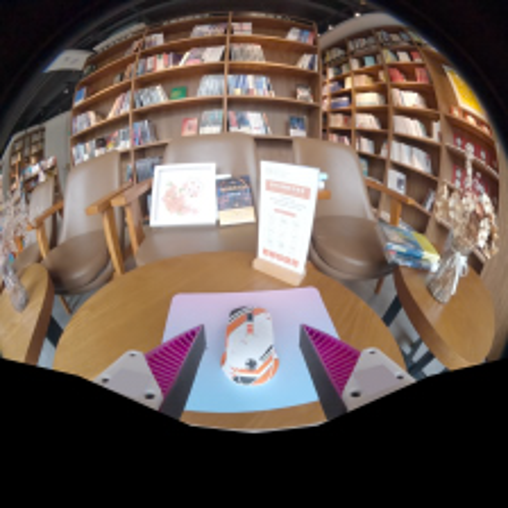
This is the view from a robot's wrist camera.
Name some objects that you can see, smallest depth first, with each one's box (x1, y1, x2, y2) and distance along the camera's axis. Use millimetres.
white sign with stand: [254, 161, 320, 286], 303 mm
pastel mouse pad: [163, 288, 338, 413], 312 mm
stack of magazines: [379, 222, 440, 272], 419 mm
brown leather chair: [293, 138, 392, 279], 717 mm
white framed picture: [150, 163, 218, 227], 790 mm
dark blue book: [215, 175, 256, 225], 816 mm
brown leather chair: [111, 134, 259, 265], 842 mm

